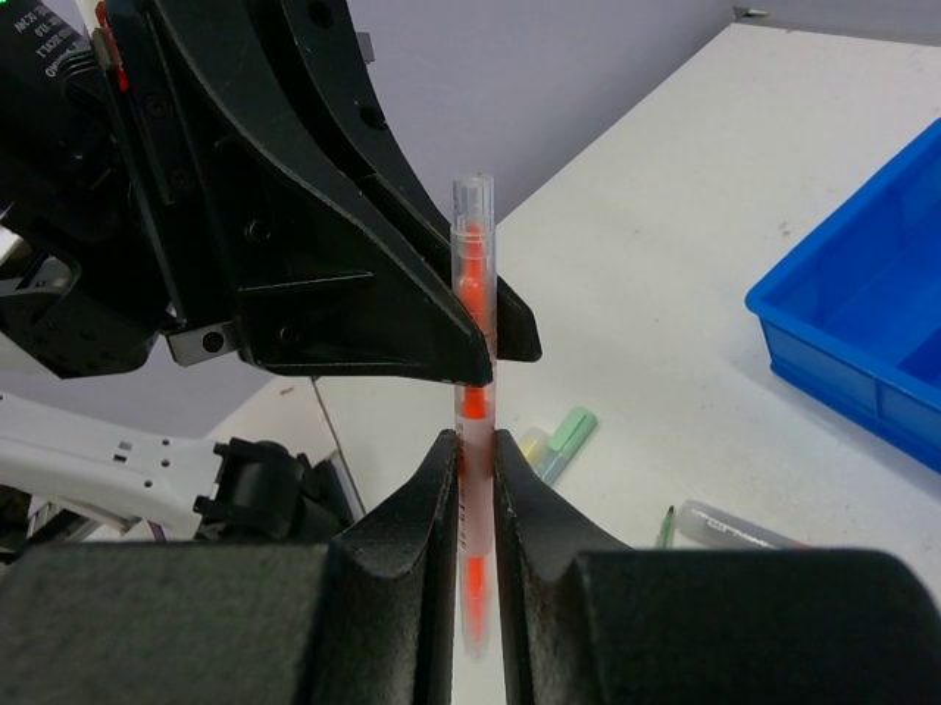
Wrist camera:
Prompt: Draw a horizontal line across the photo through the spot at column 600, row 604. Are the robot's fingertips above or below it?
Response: above

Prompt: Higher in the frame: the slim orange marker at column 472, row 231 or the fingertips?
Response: the slim orange marker at column 472, row 231

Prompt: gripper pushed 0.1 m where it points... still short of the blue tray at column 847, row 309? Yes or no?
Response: yes

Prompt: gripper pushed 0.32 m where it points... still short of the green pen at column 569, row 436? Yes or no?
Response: no

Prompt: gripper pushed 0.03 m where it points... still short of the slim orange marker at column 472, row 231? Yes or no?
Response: no

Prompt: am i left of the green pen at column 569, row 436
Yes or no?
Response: yes

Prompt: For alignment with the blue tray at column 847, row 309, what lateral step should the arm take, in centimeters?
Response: right: 27.4

